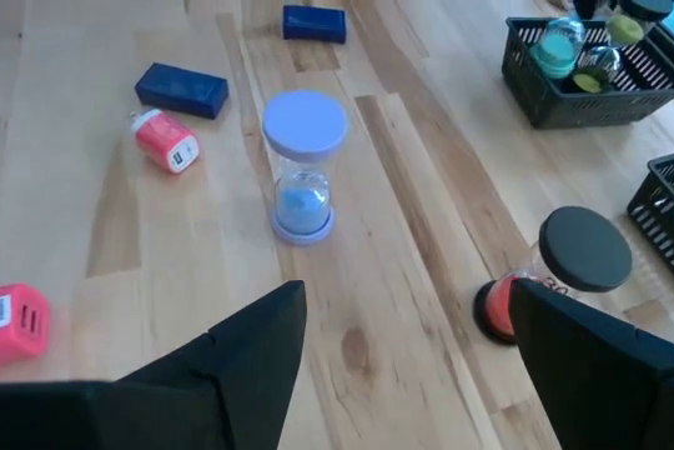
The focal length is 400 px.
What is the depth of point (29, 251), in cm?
25.1
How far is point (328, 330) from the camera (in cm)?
25.6
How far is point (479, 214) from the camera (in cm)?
32.5
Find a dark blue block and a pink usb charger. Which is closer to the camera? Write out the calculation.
Dark blue block: at (176, 89), depth ≈ 32.0 cm
Pink usb charger: at (10, 310), depth ≈ 20.2 cm
Compare the depths: 20.2 < 32.0
Closer: pink usb charger
